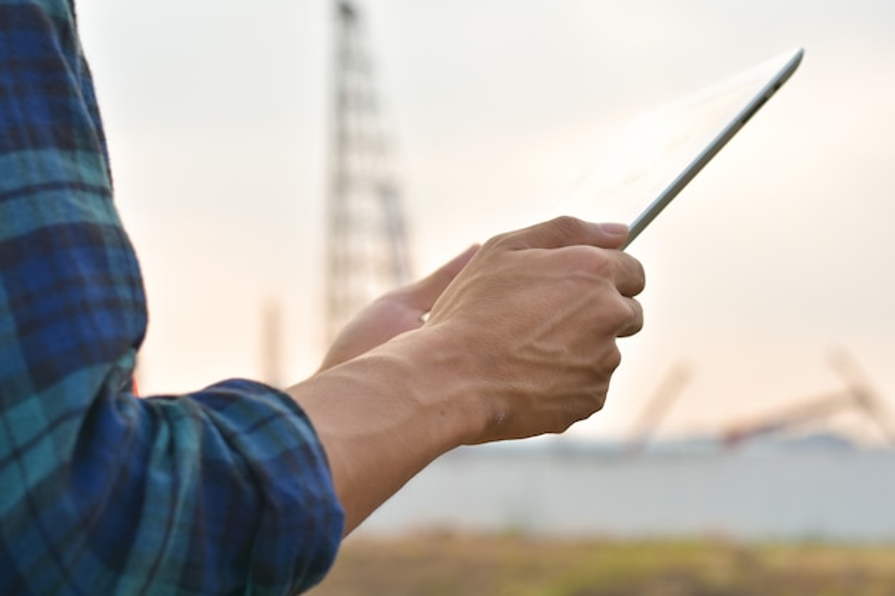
Q1. Estimate how far from the lens the tablet at column 674, row 146 is.
(A) 2.38 metres (B) 1.41 metres
A1. (B) 1.41 metres

